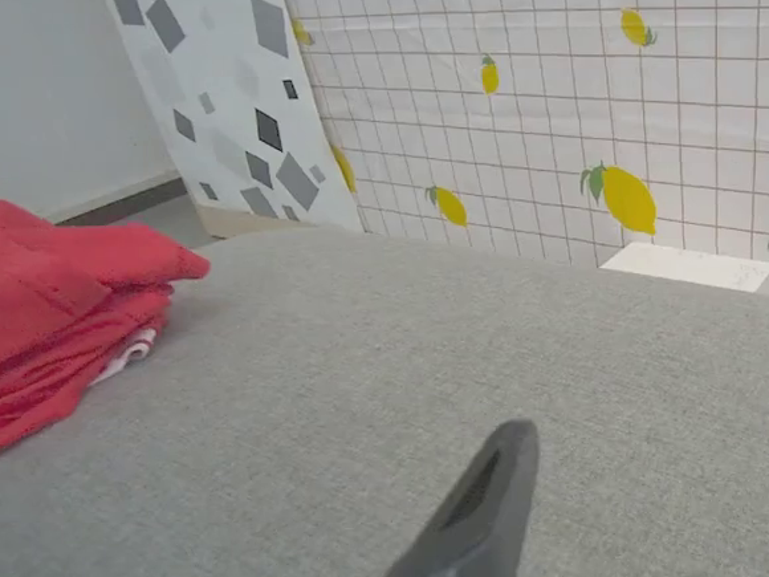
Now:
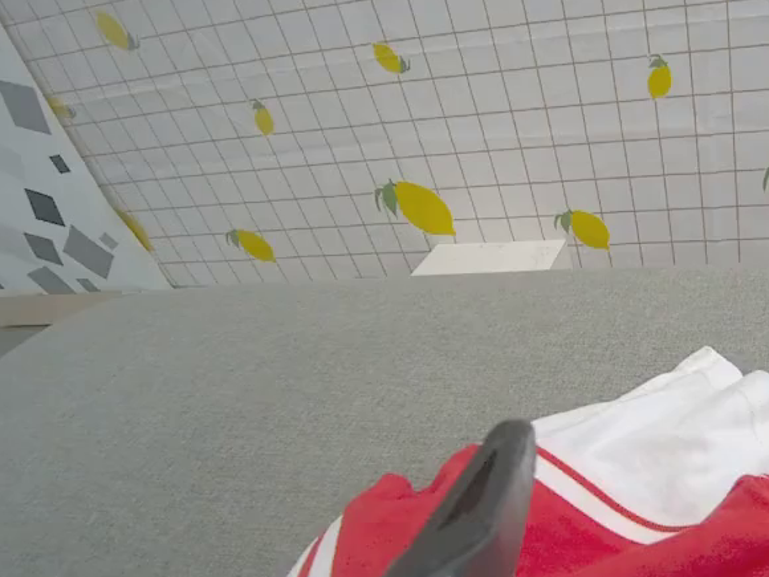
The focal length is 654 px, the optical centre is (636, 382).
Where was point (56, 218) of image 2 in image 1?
[276, 142]
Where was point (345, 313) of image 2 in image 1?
[545, 303]
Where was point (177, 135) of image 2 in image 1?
[402, 79]
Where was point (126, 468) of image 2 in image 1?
[222, 456]
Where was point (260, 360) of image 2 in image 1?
[428, 341]
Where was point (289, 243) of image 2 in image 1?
[483, 209]
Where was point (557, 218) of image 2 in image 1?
out of view
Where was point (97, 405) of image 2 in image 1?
[224, 351]
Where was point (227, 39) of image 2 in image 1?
out of view
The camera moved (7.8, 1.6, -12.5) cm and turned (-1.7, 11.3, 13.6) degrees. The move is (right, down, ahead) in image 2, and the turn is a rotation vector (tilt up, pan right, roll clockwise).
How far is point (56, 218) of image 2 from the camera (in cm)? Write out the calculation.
Same point in image 1: (276, 142)
Lens distortion: too large to triangulate
Estimated depth ≈ 114.8 cm
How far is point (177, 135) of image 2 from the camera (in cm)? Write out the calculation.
Same point in image 1: (402, 79)
Lens distortion: too large to triangulate
Estimated depth ≈ 99.8 cm
